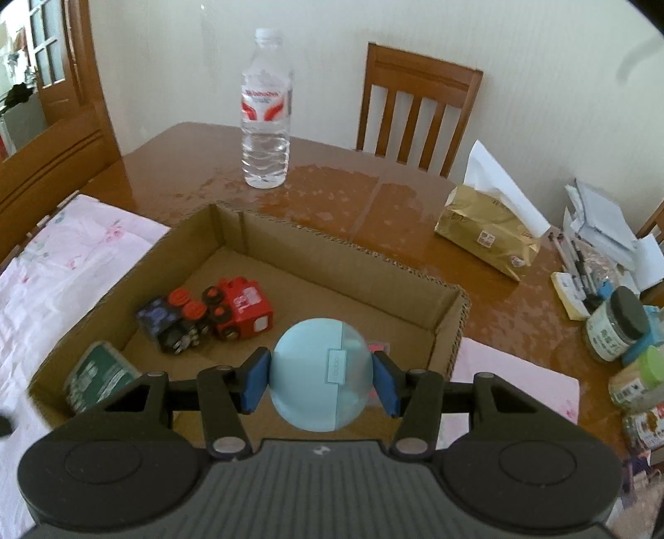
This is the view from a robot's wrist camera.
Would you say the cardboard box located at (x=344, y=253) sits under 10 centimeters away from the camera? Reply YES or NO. NO
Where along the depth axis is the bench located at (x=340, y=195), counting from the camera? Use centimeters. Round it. About 41 centimeters from the camera.
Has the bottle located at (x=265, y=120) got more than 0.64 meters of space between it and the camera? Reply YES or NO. NO
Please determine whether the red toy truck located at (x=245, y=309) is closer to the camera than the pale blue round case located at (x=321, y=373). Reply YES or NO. NO
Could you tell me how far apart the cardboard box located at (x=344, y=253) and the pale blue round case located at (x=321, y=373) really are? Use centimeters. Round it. 14 centimeters
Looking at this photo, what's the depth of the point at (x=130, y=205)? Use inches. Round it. The depth is 15 inches.
